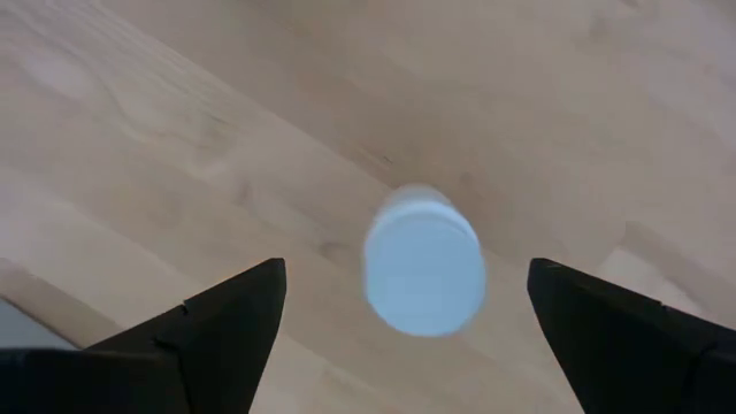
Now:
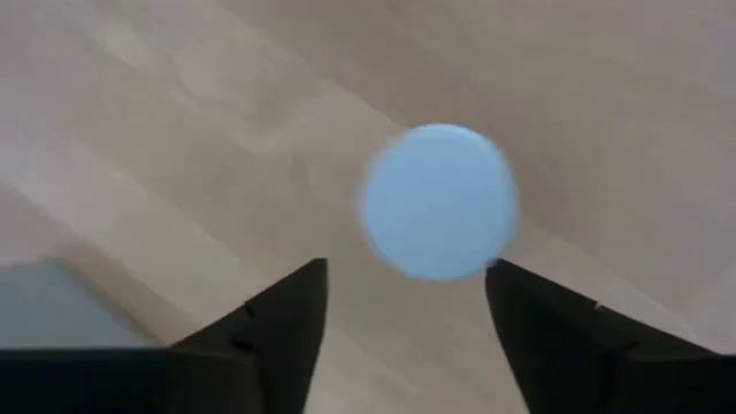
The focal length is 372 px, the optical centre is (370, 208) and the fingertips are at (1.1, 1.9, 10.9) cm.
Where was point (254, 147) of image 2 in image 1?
[204, 175]
